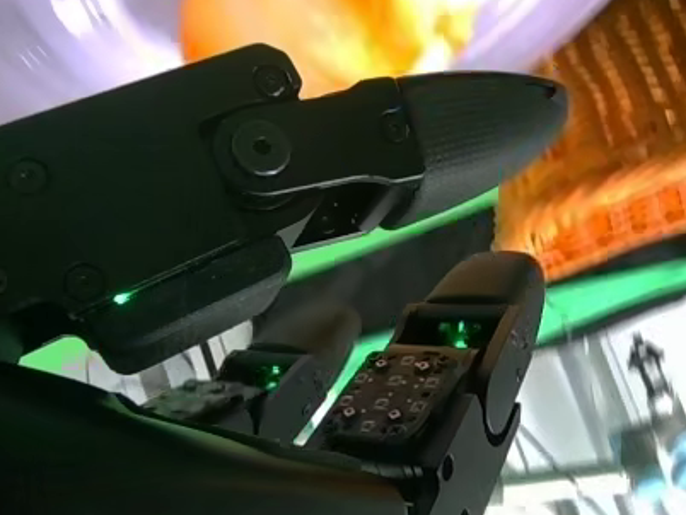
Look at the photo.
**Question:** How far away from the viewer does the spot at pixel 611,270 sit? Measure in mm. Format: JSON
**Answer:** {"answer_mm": 796}

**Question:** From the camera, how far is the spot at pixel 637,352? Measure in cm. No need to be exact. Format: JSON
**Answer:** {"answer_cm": 159}

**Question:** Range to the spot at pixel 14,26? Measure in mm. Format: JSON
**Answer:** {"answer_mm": 174}

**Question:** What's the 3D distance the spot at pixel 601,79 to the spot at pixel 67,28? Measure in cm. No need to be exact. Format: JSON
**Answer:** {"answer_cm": 18}

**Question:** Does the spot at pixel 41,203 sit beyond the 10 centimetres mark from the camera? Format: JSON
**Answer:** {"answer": false}

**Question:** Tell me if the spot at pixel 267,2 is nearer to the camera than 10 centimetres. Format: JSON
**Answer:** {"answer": false}

